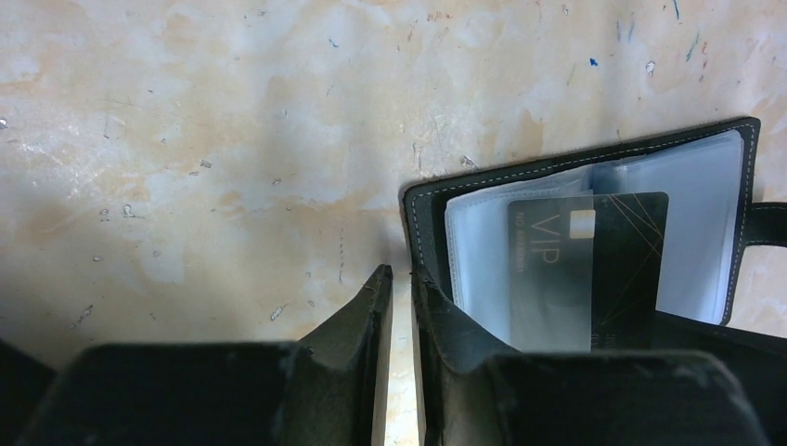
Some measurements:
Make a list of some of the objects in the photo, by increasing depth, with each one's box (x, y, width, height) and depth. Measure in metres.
1. black card holder: [403, 117, 384, 208], 0.146 m
2. black VIP card: [508, 192, 160, 159], 0.147 m

